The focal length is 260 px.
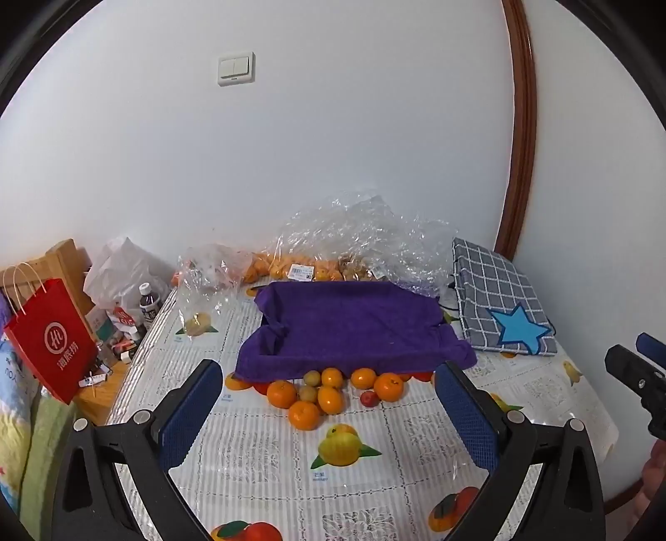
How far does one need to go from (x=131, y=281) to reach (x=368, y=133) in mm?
691

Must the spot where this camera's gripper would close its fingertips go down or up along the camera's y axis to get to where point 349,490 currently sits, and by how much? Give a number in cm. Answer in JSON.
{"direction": "down", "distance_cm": 19.6}

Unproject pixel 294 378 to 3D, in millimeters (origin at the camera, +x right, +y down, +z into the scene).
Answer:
(-52, 136, 367)

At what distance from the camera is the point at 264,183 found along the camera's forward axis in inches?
22.76

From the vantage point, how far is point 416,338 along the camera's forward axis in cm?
43.6

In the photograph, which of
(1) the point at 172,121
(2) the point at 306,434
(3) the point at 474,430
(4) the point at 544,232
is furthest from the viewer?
(4) the point at 544,232

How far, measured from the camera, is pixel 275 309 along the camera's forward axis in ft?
1.551

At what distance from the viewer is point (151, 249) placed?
2.050 feet

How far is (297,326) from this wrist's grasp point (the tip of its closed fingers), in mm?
335

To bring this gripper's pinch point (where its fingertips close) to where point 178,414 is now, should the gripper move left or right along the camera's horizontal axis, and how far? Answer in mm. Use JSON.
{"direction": "left", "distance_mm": 50}

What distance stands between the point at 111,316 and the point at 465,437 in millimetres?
844

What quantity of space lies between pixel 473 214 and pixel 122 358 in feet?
3.661

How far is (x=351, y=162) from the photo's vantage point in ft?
1.877

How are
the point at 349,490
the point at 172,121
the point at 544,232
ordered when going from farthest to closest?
the point at 544,232, the point at 172,121, the point at 349,490

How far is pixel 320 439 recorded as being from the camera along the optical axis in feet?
0.935

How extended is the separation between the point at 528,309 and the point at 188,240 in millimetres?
891

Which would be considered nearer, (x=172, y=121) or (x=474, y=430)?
(x=474, y=430)

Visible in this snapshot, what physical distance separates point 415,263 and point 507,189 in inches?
18.05

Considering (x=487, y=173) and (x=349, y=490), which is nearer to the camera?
(x=349, y=490)

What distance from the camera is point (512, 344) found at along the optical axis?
0.390 metres

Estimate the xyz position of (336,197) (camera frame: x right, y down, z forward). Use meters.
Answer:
(0.020, -0.227, 0.615)

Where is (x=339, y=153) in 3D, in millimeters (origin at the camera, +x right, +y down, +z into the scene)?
(26, -326, 557)

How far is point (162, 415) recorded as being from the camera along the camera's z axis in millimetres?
63

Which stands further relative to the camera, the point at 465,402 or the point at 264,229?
the point at 264,229

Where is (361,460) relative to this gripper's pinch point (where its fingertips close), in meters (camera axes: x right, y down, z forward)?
(0.040, 0.174, 0.129)

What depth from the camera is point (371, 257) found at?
0.575 m

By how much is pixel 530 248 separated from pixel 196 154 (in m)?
0.975
